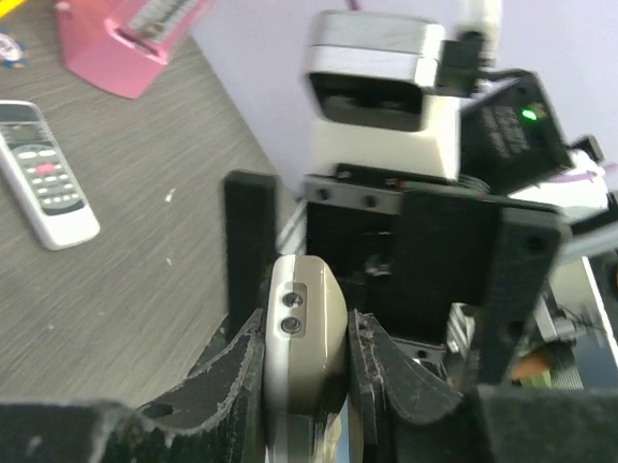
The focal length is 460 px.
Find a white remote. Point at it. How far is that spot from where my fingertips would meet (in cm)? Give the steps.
Where the fingertips would meet: pixel (313, 315), depth ~ 14.9 cm
White remote: pixel (17, 134), depth ~ 38.9 cm
Forward = object depth - fingertip depth = 38.9 - 14.9 = 24.0 cm
Right of the fingertips ~ -25.6 cm
Down from the fingertips ~ -12.3 cm
Distance = sqrt(forward**2 + right**2 + down**2) = sqrt(24.0**2 + (-25.6)**2 + (-12.3)**2) = 37.2 cm
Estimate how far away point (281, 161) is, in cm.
84.1
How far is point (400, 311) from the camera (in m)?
0.215
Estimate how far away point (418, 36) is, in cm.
14.4
